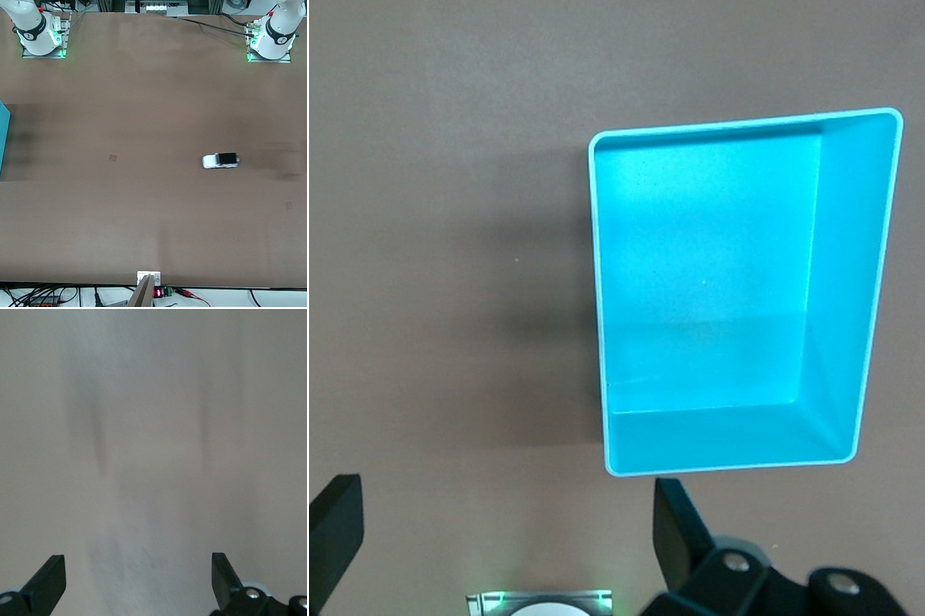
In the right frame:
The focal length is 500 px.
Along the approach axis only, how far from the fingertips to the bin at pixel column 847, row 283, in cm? 29.7 centimeters
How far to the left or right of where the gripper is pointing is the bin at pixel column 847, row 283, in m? 0.292 meters right
